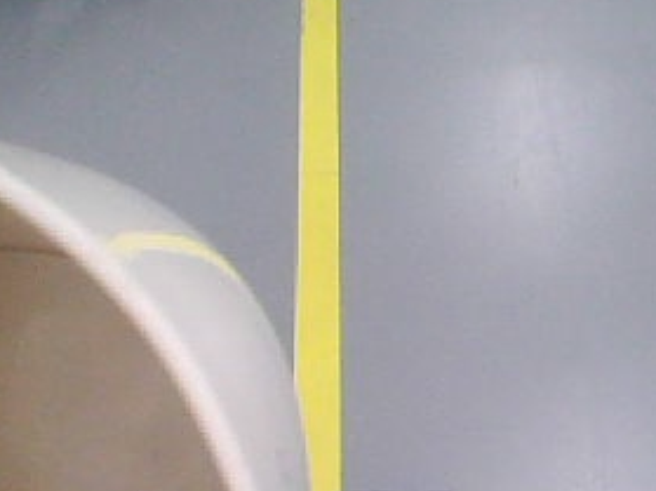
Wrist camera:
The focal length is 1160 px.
Q: What distance separates the surface at <452, 207> from the camera? No need to be exact. Say it as you would aloud.
A: one hundred fifty centimetres
Q: How far back from the lens is the surface at <501, 146>? No need to be exact. Say it as you would aloud.
A: one hundred fifty-eight centimetres
Q: Depth-wise, how much farther is the surface at <400, 304> than the surface at <280, 412>? No need to be exact. Say it as you would aloud.
A: one hundred twenty-five centimetres
